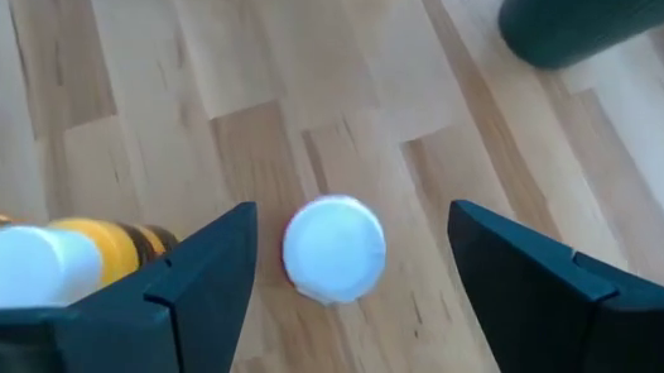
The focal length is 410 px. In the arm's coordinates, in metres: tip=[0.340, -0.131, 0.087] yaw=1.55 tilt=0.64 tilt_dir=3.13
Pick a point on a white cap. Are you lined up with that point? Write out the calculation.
White cap: pixel (29, 266)
Spot straight below the gripper: (361, 215)
Gap right in the picture ≈ -0.086 m
Gap up in the picture ≈ -0.014 m
Picture right, in the arm's axes = (cos(yaw), sin(yaw)) = (cos(1.55), sin(1.55)) = (0.021, 1.000)
Picture up, in the arm's axes = (-sin(yaw), cos(yaw)) = (-1.000, 0.021)
Move = gap right · picture right + gap up · picture up = -0.086 · (0.021, 1.000) + (-0.014) · (-1.000, 0.021) = (0.012, -0.086) m
New position = tip + move = (0.340, -0.131) + (0.012, -0.086) = (0.352, -0.217) m
Length of the move = √(0.012² + (-0.086)²) = 0.087 m
Lined up (within 0.02 m)? 0.087 ≥ 0.02, so no
